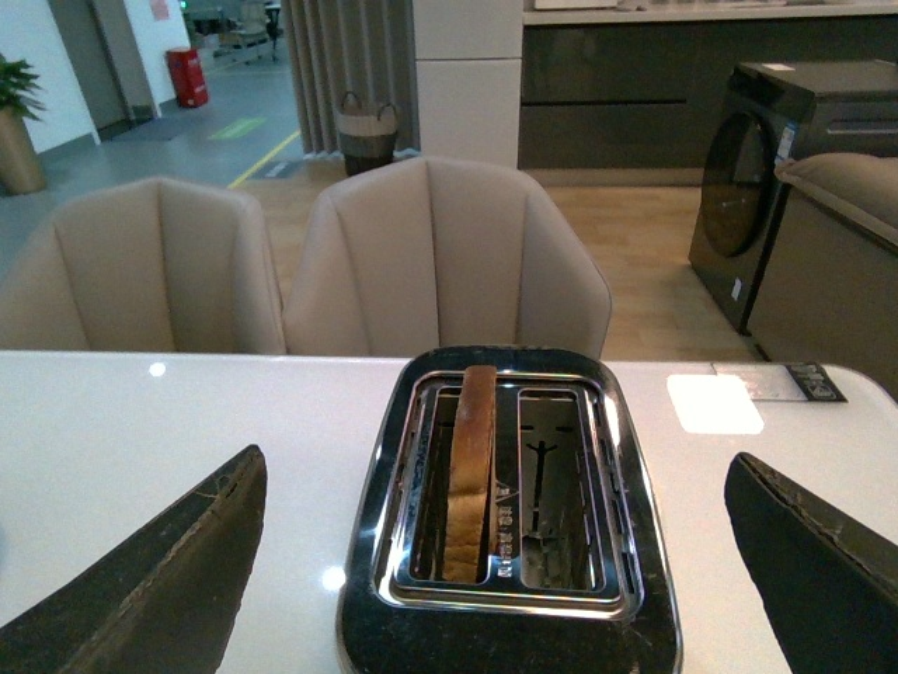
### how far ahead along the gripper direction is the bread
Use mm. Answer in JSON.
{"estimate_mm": 130}

